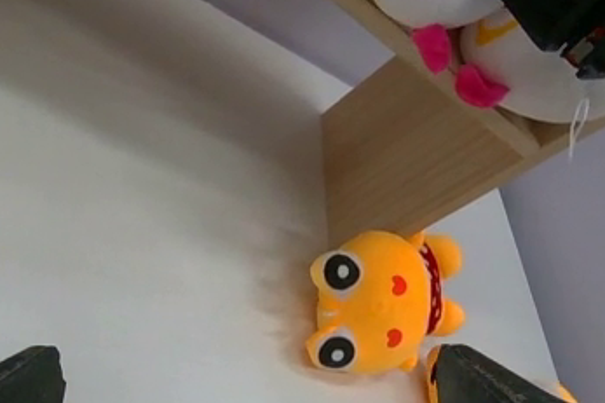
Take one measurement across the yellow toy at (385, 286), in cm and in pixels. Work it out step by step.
Real size ~ 10.9 cm
Edges: (385, 232), (385, 370)
Size in pixels = 370 - 232 = 138 px
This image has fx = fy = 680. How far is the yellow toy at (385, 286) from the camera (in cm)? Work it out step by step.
Distance = focal length * real size / size in pixels = 680 * 10.9 / 138 = 53.7 cm
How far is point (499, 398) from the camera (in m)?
0.109
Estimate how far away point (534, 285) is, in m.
0.962
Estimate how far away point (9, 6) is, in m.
0.492
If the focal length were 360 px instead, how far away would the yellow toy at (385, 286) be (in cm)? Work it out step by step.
Distance = focal length * real size / size in pixels = 360 * 10.9 / 138 = 28.4 cm
